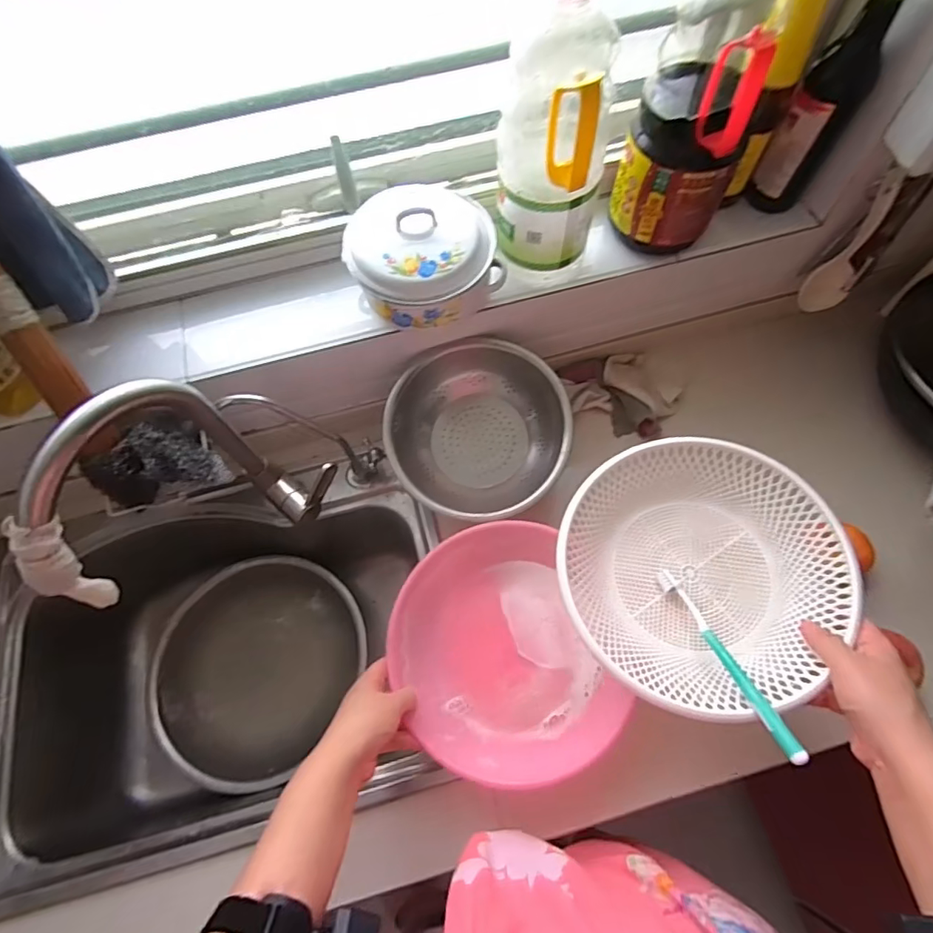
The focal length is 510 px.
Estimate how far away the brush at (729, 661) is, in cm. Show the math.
Edge pixels: (660, 573), (803, 764)
Actual size across the line of sight ≈ 21.4 cm
Size in pixels = √((803 − 660)² + (764 − 573)²) = 239 px
Distance from the camera = focal length × actual size / size in pixels = 510 × 21.4 / 239 = 45.7 cm
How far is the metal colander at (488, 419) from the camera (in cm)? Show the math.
Edge pixels: (382, 430), (573, 430)
Actual size across the line of sight ≈ 24.4 cm
Size in pixels = 573 − 382 = 191 px
Distance from the camera = focal length × actual size / size in pixels = 510 × 24.4 / 191 = 65.2 cm
